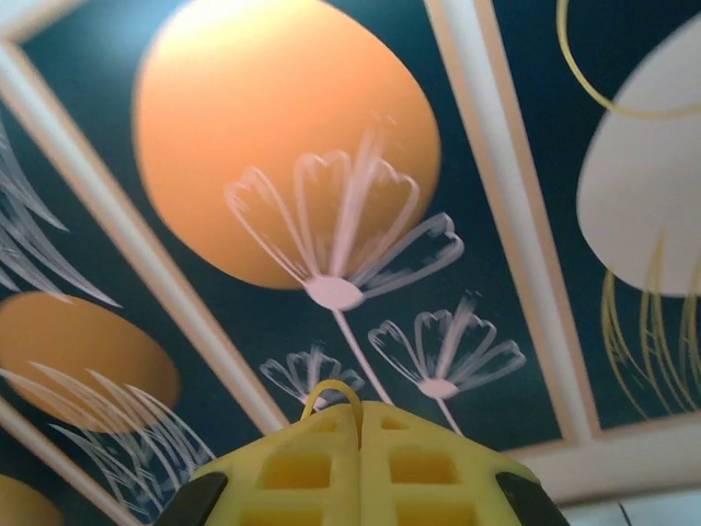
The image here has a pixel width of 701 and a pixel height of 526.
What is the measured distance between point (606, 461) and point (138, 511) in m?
0.686

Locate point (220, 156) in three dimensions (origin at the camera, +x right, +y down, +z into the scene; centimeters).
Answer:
(-11.3, -9.8, 37.8)

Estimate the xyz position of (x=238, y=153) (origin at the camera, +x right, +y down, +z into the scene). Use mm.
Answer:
(-97, -99, 375)

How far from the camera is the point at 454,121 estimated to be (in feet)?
1.140

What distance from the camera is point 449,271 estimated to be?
0.417m

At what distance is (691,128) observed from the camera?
0.336 meters

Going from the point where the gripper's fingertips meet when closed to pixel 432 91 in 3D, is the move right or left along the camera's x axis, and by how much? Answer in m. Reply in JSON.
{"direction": "right", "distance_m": 0.062}

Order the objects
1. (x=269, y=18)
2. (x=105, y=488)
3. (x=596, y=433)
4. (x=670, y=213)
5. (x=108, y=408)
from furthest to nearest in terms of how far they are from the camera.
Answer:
(x=105, y=488), (x=108, y=408), (x=596, y=433), (x=670, y=213), (x=269, y=18)

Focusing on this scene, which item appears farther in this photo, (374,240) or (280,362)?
(280,362)

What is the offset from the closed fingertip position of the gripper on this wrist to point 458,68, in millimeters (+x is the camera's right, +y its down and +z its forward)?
(80, -186, 235)

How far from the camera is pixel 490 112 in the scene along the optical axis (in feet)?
1.123

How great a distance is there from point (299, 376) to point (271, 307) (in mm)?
99

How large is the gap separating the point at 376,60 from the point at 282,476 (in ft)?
1.062

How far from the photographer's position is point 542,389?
48.3 centimetres

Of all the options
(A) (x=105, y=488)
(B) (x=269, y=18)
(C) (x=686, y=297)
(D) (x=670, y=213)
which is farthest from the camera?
(A) (x=105, y=488)

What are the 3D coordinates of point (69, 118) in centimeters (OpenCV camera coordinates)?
(-24.4, -12.9, 37.2)

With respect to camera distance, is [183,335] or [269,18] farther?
[183,335]

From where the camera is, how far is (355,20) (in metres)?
0.318

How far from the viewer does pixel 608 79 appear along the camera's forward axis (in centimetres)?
32.4

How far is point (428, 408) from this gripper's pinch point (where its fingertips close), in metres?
0.449

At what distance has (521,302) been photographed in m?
0.429

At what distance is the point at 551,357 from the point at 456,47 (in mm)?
325

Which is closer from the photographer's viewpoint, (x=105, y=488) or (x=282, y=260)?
(x=282, y=260)

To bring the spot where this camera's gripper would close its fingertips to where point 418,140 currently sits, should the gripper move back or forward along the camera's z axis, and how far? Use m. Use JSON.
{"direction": "forward", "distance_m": 0.265}

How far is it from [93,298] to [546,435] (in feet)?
1.794

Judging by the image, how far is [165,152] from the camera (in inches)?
14.97

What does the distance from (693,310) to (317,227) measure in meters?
0.375
